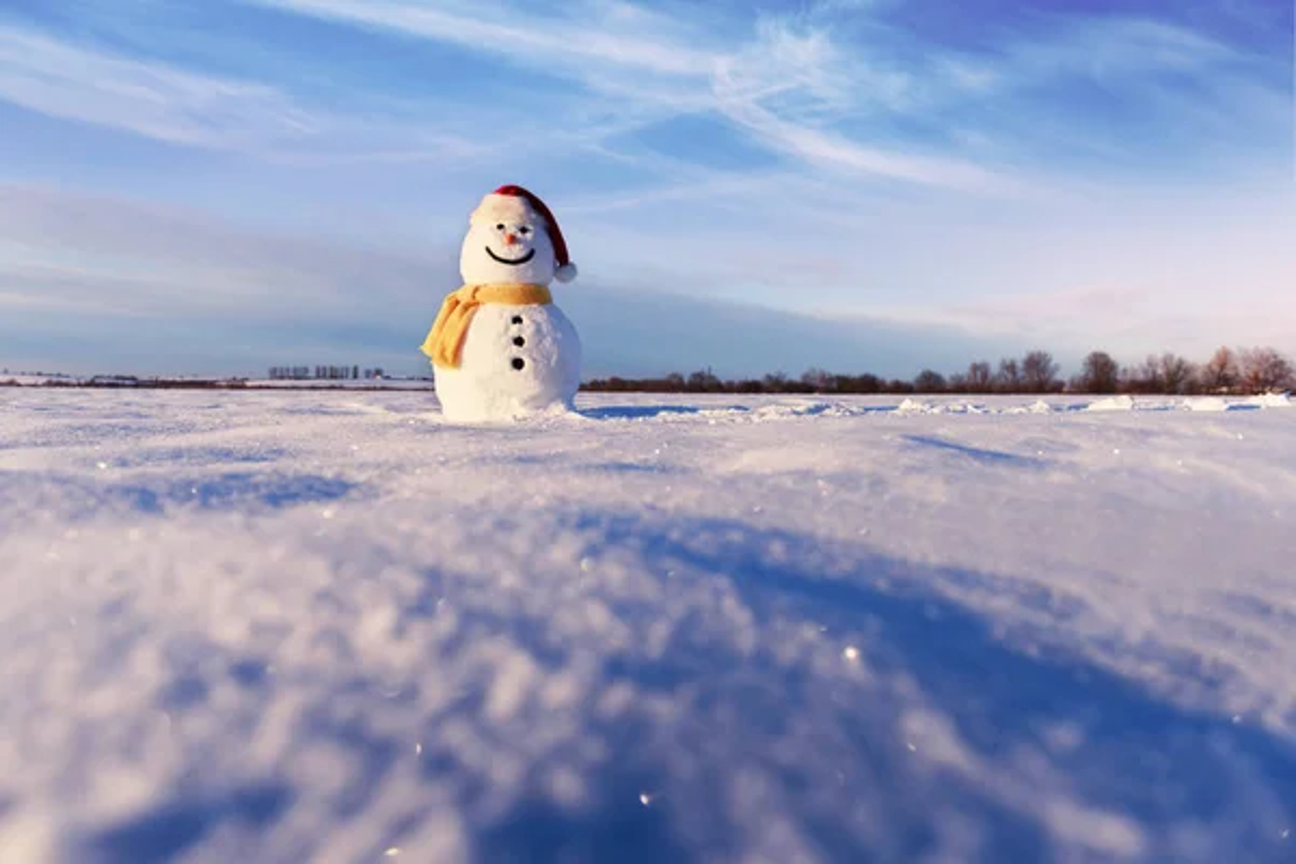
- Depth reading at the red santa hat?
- approximately 3.84m
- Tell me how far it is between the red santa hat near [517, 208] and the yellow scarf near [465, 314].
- approximately 0.50m
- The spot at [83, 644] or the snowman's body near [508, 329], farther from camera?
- the snowman's body near [508, 329]
